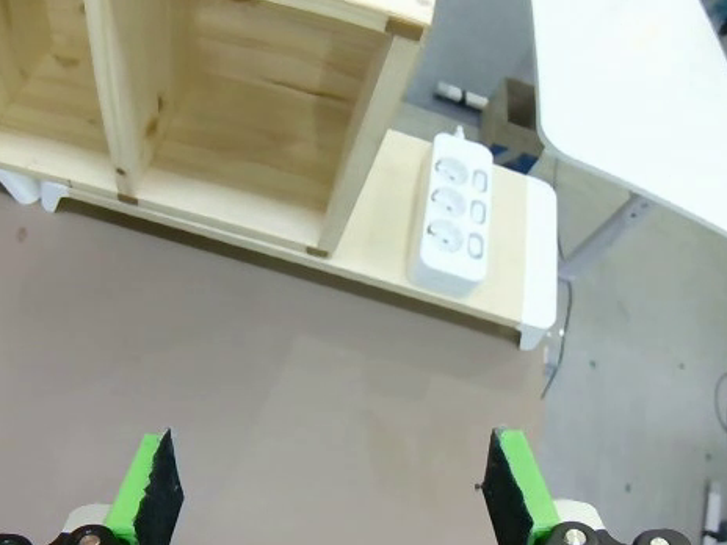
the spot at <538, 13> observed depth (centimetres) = 100.6
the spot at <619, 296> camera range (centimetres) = 195.3
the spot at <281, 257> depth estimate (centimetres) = 58.9
